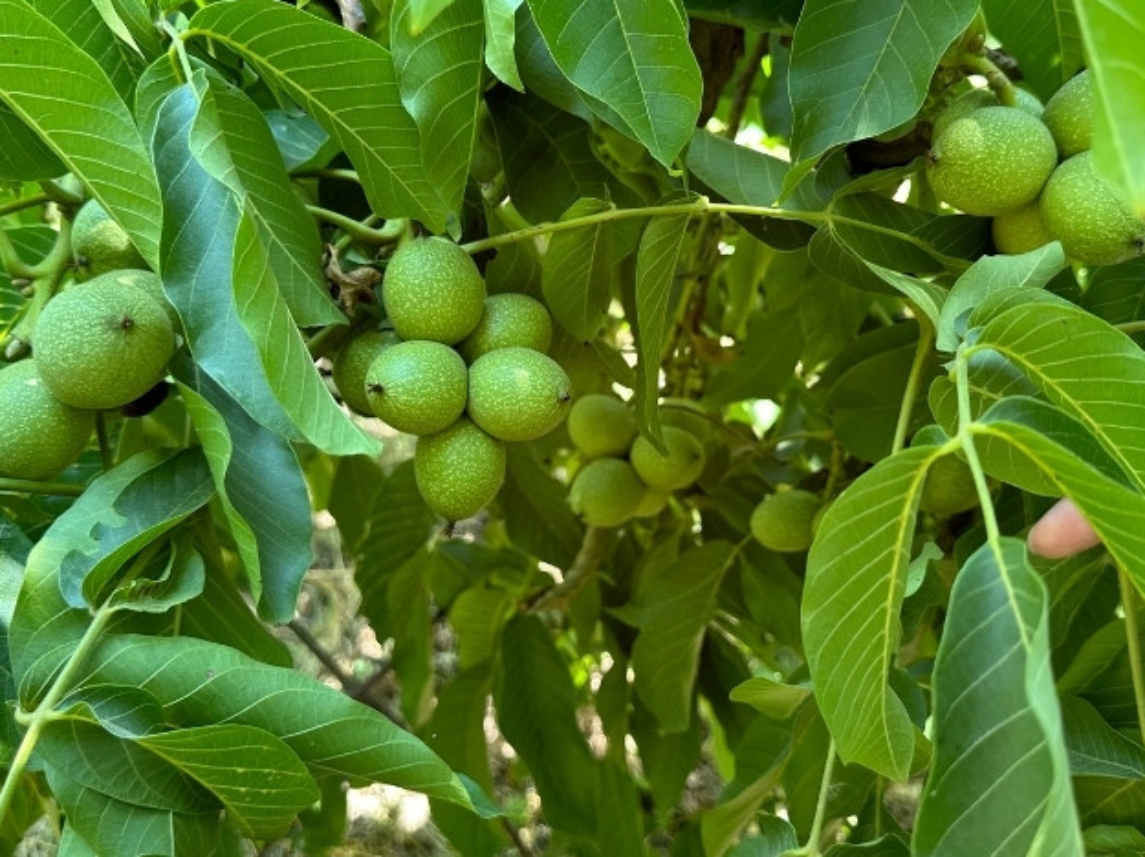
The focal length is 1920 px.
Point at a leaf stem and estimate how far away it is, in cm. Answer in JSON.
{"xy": [636, 211], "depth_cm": 68.9}
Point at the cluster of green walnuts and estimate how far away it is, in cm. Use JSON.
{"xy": [455, 372], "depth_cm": 68.1}
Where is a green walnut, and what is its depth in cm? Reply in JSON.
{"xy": [103, 343], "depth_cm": 65.6}
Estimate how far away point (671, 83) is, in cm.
59.4
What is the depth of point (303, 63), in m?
0.655
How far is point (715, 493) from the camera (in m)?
0.988
